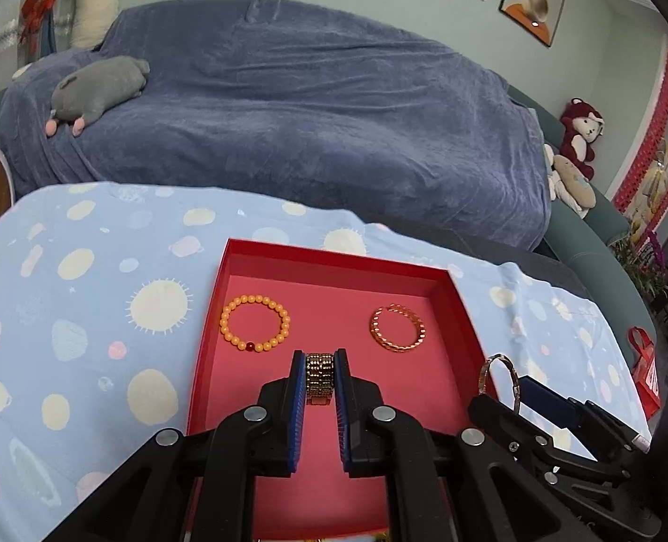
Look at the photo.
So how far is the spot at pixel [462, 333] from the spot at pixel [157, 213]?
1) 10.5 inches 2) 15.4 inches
2
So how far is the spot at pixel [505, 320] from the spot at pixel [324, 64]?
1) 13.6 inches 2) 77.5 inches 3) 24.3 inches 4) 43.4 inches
4
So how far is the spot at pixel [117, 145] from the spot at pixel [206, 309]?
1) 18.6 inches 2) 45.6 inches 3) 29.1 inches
3
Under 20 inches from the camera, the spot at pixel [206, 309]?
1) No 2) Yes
2
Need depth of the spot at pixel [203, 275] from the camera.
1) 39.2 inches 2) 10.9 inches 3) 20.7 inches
2
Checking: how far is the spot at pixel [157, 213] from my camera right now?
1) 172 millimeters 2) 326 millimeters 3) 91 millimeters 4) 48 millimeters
2
